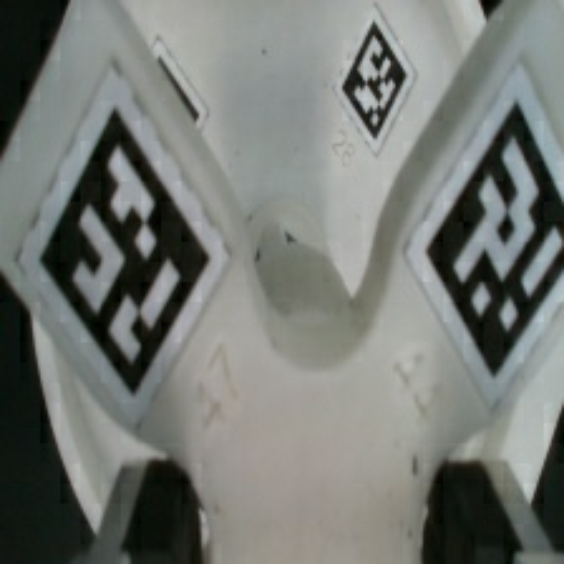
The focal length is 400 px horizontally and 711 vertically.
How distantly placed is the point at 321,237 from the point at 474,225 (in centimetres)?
11.3

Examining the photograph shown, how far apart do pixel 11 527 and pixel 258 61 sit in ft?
0.54

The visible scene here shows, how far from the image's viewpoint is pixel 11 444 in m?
0.18

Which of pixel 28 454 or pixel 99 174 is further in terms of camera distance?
pixel 28 454

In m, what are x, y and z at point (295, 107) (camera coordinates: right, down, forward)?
(0.004, -0.041, 0.170)

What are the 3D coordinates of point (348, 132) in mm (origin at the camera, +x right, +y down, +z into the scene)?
(27, -36, 173)

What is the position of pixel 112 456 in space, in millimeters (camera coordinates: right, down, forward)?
(-78, 45, 180)

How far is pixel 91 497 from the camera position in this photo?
172 mm

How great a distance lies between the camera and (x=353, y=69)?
170 millimetres

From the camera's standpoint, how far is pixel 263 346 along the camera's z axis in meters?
0.06

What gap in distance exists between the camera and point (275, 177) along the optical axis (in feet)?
0.57

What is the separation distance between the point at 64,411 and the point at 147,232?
0.444 feet

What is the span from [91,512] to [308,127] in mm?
132

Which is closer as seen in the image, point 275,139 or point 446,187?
point 446,187

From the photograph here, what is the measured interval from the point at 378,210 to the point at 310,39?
0.05 meters

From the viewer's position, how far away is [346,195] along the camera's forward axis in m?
0.18

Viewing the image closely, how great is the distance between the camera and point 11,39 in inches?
6.36

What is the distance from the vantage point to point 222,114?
168 millimetres

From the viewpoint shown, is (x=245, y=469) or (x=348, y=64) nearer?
(x=245, y=469)

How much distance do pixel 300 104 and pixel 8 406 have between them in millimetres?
150

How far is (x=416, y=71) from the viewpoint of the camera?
6.79 inches
